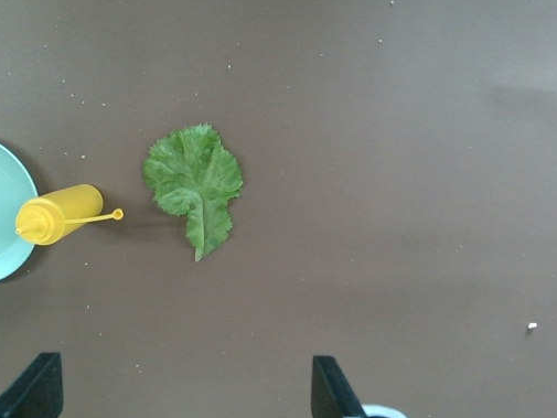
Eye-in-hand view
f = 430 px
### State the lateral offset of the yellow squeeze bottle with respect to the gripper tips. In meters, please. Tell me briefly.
Something like 0.146m to the left.

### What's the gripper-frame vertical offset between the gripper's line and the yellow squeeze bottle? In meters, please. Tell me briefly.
0.027m up relative to the gripper axis.

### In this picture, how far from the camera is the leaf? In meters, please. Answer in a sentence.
It's 0.537m away.

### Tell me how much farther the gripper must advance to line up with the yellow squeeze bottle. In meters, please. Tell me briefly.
0.251m along the approach axis.

